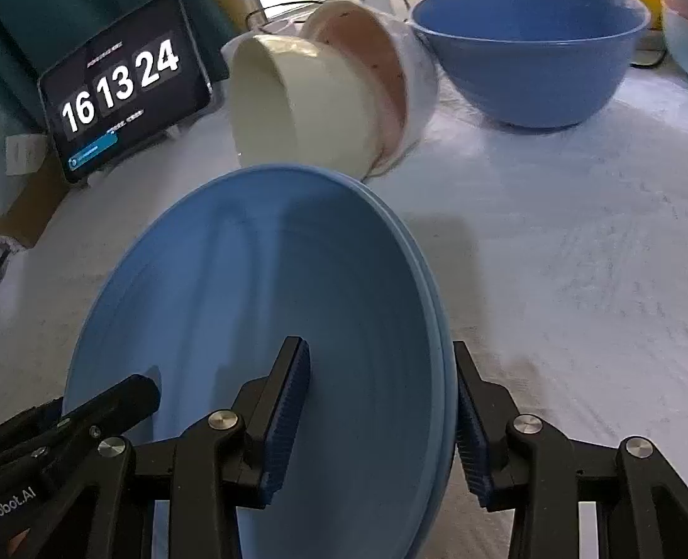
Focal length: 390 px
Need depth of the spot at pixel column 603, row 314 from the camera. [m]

about 0.144 m

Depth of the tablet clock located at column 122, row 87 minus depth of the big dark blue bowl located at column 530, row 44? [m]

about 0.244 m

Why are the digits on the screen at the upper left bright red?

They're white, not red.

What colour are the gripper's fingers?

Black

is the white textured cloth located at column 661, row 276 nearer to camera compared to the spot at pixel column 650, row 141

yes

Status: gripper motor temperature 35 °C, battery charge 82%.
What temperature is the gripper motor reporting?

The gripper motor is reporting 35 °C.

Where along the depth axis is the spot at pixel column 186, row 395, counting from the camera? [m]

about 0.158 m

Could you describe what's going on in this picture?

A two-fingered gripper is around the rim of a round blue dish above a whitish surface. Behind it are some pale cups lying on their sides, another blue bowl, and a screen showing the time.

